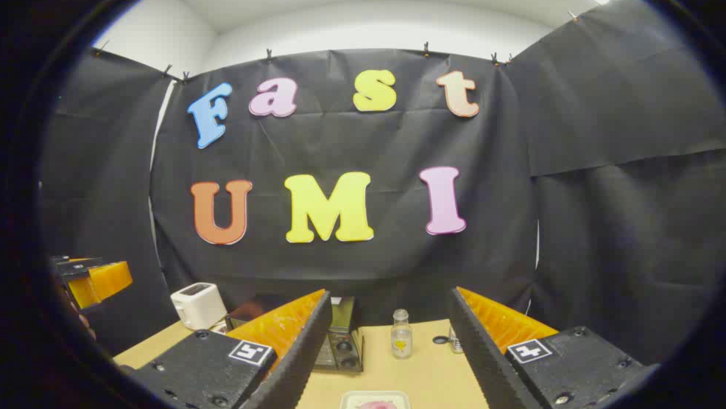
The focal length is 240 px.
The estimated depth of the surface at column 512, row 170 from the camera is 35.8 inches.
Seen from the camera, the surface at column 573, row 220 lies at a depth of 25.0 inches.
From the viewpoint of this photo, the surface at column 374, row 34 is 44.4 inches away.
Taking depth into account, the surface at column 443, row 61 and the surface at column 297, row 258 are 51.9 inches apart.
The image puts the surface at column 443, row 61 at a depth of 38.7 inches.
